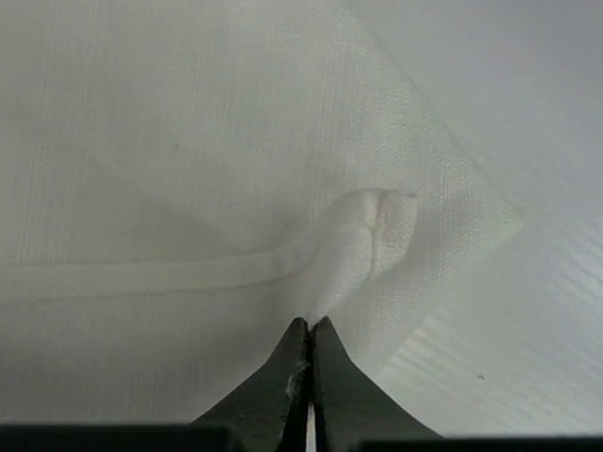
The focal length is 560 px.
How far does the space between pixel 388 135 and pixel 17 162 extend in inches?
4.25

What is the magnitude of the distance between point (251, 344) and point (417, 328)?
2.17 inches

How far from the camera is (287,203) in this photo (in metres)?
0.167

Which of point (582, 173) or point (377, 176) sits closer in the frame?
point (377, 176)

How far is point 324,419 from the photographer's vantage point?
0.082 m

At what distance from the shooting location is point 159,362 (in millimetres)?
150

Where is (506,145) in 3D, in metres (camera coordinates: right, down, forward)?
(0.073, -0.029, 0.200)

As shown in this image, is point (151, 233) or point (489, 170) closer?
point (151, 233)

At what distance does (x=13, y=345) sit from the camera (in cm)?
13.9

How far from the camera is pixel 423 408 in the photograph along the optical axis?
0.576 ft

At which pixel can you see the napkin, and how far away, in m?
[205, 129], 0.164 m

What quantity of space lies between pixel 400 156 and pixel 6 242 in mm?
116

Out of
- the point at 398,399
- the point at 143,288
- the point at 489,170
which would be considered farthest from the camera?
the point at 489,170

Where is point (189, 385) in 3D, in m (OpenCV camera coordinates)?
(-0.031, 0.044, 0.153)

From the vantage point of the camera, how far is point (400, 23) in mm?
191

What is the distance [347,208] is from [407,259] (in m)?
0.026

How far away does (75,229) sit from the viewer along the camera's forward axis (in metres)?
0.148

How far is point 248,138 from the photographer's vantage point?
167 millimetres
